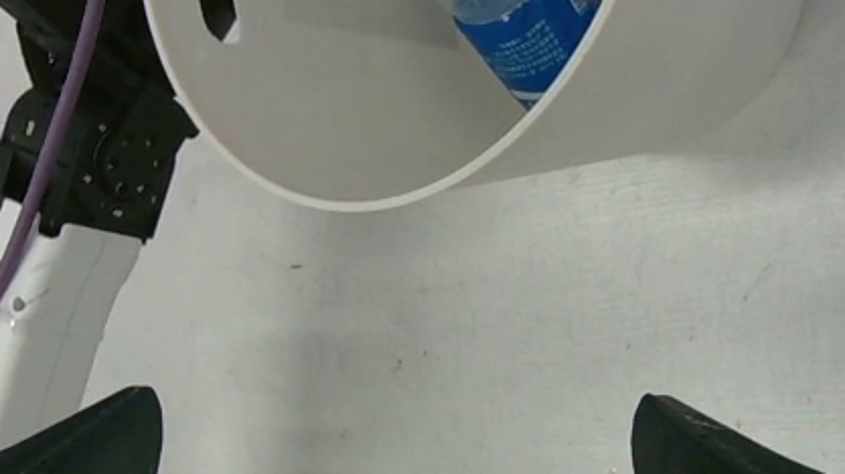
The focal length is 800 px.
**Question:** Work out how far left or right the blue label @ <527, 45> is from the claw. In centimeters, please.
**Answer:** 5.5 centimeters right

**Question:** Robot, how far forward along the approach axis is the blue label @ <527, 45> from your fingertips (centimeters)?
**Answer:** 22.9 centimeters

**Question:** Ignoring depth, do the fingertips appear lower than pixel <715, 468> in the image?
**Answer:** no

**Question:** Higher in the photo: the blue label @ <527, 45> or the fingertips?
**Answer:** the blue label @ <527, 45>

